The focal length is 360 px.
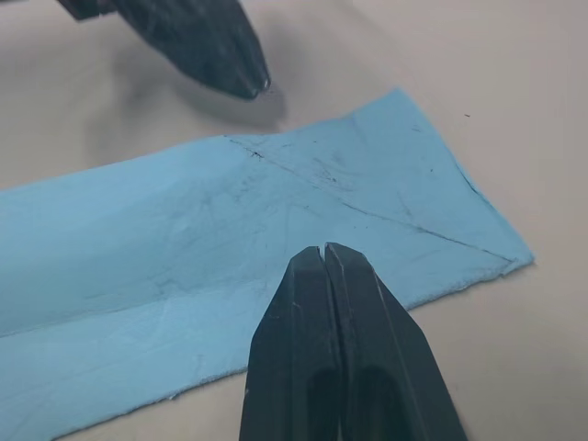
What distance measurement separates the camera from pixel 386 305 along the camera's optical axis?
6.9cm

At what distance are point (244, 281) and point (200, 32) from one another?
0.280 ft

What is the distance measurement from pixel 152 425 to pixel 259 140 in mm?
101

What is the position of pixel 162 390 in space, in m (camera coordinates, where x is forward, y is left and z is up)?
(0.092, 0.034, -0.045)

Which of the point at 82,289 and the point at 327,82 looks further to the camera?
the point at 327,82

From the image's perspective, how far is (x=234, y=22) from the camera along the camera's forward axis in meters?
0.122

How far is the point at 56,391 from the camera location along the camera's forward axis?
9.4 centimetres

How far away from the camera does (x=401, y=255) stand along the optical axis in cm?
10.9

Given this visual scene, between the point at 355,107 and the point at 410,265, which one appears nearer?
the point at 410,265

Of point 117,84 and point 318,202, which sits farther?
point 117,84

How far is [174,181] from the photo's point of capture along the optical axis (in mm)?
134

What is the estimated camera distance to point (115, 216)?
12.7 cm

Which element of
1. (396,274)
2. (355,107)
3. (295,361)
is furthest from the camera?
(355,107)

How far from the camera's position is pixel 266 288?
0.108 m

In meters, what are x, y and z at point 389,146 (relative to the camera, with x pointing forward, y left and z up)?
(0.139, -0.037, 0.028)

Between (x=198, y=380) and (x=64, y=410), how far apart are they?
35 millimetres

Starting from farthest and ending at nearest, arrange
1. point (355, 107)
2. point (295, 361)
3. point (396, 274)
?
point (355, 107)
point (396, 274)
point (295, 361)

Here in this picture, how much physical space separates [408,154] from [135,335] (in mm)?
111

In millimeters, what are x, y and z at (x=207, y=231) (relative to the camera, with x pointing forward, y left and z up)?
(120, 29, -5)

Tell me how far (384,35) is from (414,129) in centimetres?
7.8

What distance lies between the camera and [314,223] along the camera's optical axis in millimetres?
120

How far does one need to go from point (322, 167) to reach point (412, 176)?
0.107 ft

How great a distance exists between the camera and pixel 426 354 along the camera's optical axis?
0.063 m
